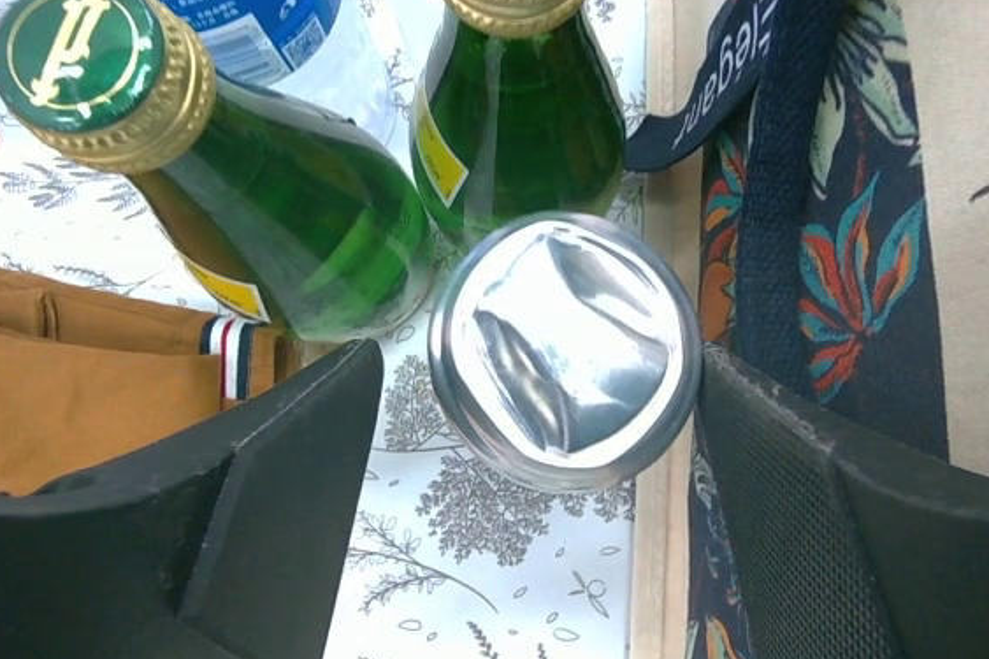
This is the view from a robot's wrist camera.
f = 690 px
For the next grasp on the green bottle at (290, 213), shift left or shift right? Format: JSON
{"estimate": "left"}
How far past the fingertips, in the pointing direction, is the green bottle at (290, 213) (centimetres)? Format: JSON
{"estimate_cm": 2.9}
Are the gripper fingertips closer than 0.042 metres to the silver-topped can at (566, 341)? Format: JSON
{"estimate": true}
